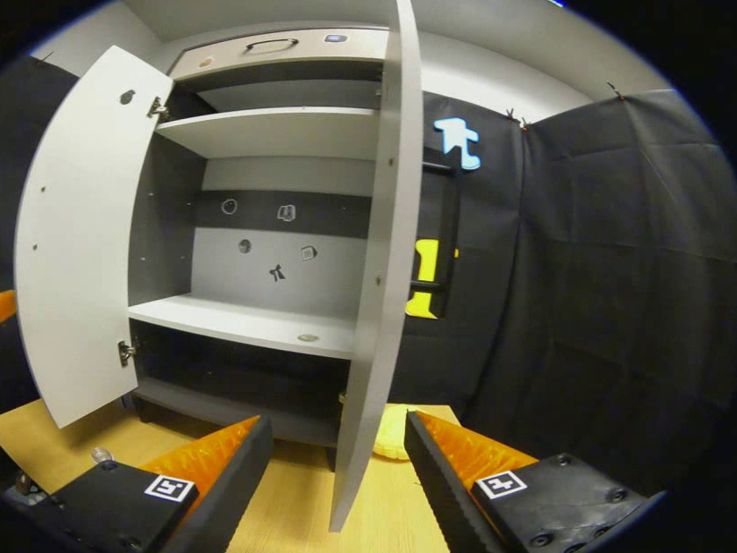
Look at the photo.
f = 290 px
Of the surface at column 275, row 419 and the surface at column 196, row 302, the camera is closer to the surface at column 275, row 419.
From the lens, the surface at column 515, row 458 is about seventy-eight millimetres away.
Looking through the camera, the surface at column 514, row 396 is about nine hundred fifty-three millimetres away.
The range from the camera to the surface at column 215, row 116 is four hundred nine millimetres.
